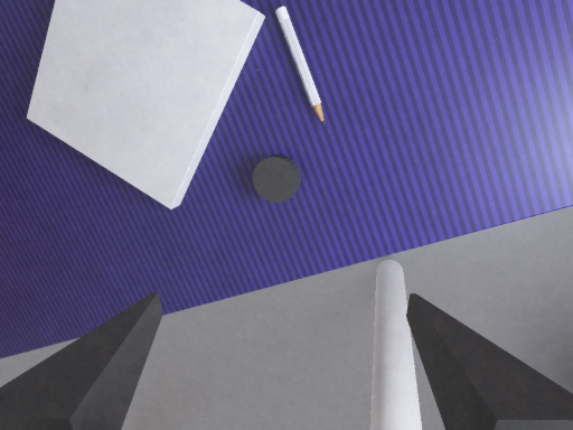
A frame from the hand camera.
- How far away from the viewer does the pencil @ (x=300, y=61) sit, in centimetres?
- 38 centimetres.
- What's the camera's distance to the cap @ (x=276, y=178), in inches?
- 16 inches.
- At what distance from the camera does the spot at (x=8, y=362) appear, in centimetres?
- 195 centimetres.
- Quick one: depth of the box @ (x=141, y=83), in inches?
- 16 inches.
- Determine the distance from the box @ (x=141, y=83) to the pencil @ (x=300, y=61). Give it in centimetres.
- 18 centimetres.
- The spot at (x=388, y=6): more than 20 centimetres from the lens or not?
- Yep.
